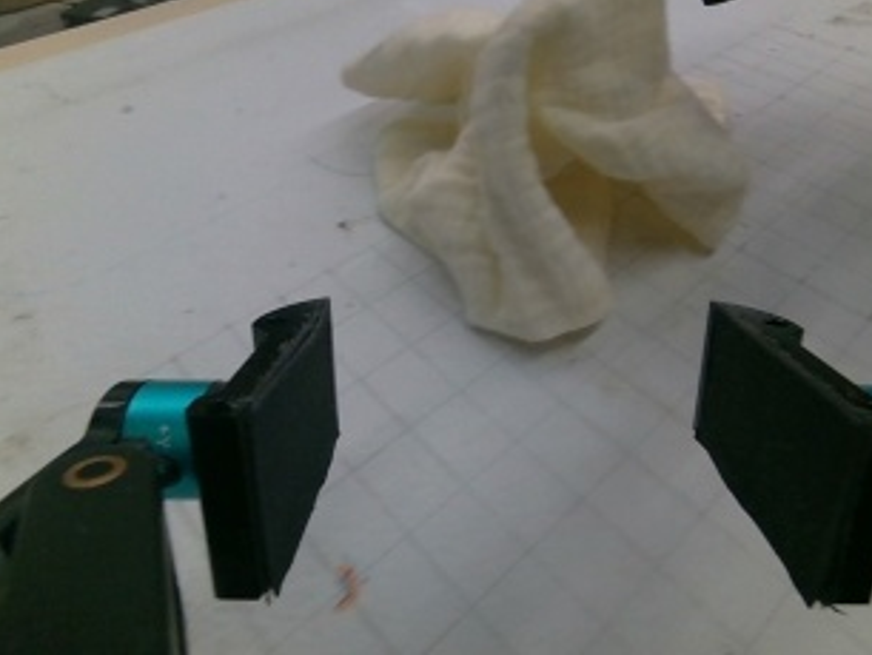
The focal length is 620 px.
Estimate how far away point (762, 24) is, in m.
0.371
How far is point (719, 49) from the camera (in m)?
0.347
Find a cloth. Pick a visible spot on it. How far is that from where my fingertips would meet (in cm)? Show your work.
Where the fingertips would meet: at (511, 354), depth ≈ 11.4 cm
Cloth: at (554, 129), depth ≈ 20.8 cm
Forward = object depth - fingertip depth = 20.8 - 11.4 = 9.4 cm
Right of the fingertips ≈ 2.2 cm
Down from the fingertips ≈ -6.9 cm
Straight-line distance = √(forward² + right² + down²) = √(9.4² + 2.2² + (-6.9)²) = 11.9 cm
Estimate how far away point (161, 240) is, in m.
0.237
